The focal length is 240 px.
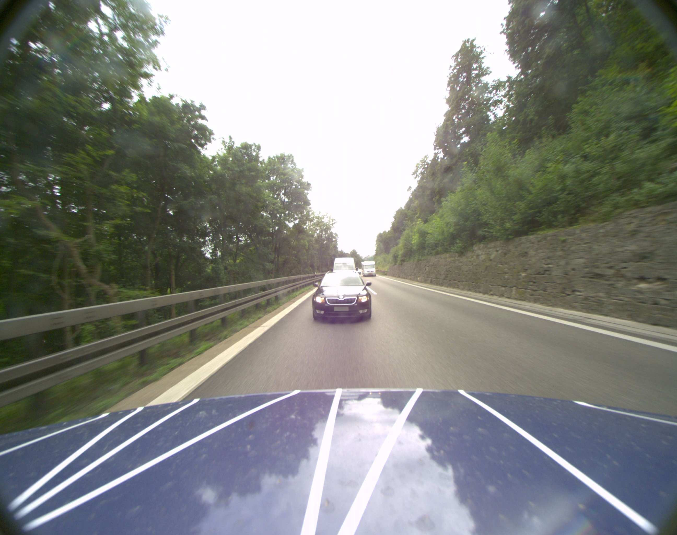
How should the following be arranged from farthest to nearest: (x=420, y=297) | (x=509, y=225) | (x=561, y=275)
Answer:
(x=420, y=297) > (x=509, y=225) > (x=561, y=275)

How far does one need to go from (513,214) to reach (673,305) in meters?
6.32

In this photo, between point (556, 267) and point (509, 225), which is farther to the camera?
point (509, 225)

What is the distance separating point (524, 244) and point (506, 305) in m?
2.61

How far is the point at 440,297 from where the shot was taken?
1208 cm

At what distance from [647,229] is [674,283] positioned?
1.44 meters

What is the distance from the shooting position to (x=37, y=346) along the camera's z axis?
2.49 meters

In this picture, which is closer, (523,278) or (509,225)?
(523,278)

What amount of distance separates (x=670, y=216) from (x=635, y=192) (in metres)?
1.67

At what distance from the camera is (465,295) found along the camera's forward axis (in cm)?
1255

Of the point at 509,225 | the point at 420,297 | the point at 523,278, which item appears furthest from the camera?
the point at 420,297

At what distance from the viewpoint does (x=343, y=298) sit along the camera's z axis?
648 centimetres

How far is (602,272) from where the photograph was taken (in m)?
6.43

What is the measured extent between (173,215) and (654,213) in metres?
19.2

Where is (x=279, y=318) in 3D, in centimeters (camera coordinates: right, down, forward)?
(-208, 167, 816)

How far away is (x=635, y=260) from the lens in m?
5.74

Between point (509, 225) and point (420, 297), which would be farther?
point (420, 297)

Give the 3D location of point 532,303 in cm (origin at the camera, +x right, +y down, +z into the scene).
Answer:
(688, 120, 848)

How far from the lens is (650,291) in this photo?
538 cm

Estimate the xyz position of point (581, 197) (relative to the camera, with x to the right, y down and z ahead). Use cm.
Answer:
(806, -242, 794)

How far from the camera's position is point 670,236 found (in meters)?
5.24

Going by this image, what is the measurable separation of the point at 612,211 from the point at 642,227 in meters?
1.03

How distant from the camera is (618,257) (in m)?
6.13
